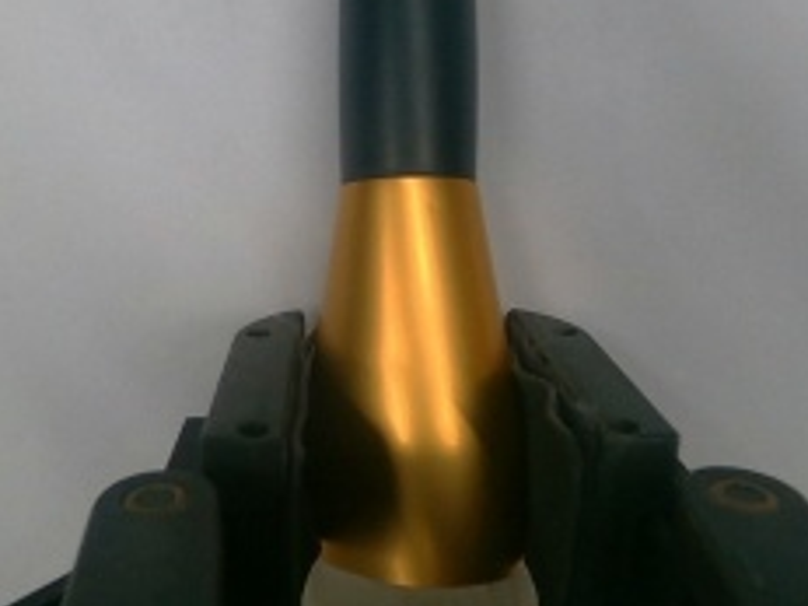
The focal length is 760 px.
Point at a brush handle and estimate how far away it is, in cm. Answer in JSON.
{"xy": [407, 71], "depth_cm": 7.6}
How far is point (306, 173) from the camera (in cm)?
10.2
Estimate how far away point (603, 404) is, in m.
0.071
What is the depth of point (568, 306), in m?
0.103
